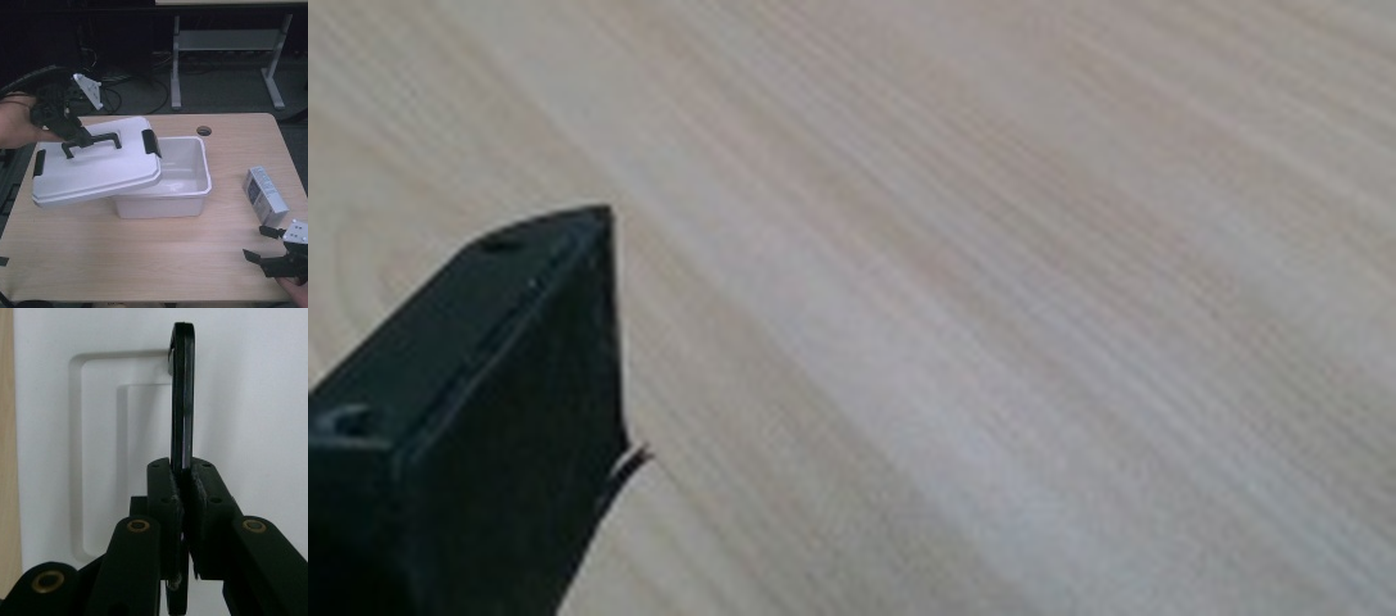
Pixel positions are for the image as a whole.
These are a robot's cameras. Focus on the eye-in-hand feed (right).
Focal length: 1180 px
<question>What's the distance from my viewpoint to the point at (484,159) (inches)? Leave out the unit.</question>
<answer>8</answer>
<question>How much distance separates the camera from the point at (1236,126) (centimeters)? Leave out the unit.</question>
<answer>19</answer>
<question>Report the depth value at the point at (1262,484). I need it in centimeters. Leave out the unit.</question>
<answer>15</answer>
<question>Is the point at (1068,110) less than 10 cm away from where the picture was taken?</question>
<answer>no</answer>
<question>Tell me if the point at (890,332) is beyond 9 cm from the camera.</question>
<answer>yes</answer>
